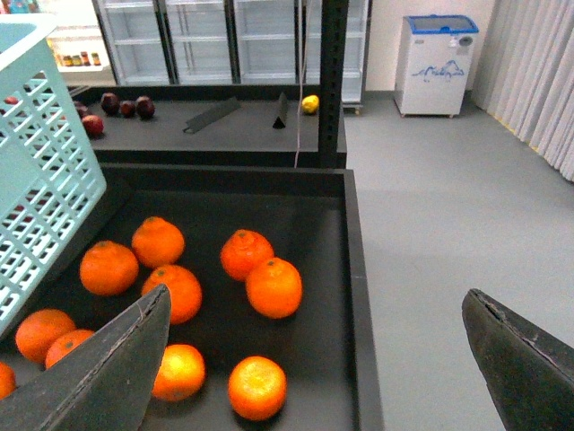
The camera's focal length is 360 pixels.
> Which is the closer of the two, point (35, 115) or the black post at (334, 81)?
Point (35, 115)
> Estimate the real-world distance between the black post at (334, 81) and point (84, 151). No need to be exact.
55 cm
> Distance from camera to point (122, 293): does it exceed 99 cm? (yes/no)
No
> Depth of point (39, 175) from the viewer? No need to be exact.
36 cm
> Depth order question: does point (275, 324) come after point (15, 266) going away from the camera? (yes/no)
Yes
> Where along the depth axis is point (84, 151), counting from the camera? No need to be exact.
43 cm
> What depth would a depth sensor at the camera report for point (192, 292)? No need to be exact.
57 cm
